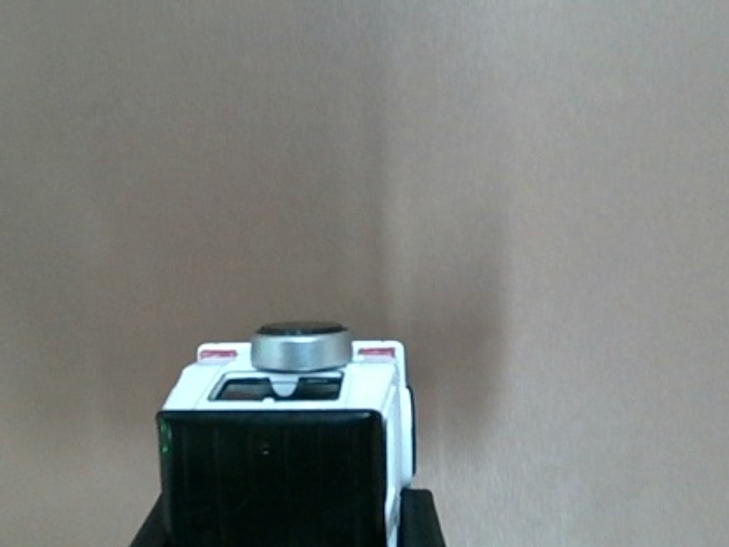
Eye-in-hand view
Q: I'm trying to tell which is farther from the camera, point [623, 49] or the jeep at [282, 455].
A: That would be point [623, 49].
Q: For this image, determine the depth of point [652, 392]. In m, please.
A: Its depth is about 0.174 m.
Q: Find the distance between point [254, 509] and the camera. In m, please.
A: The depth is 0.122 m.
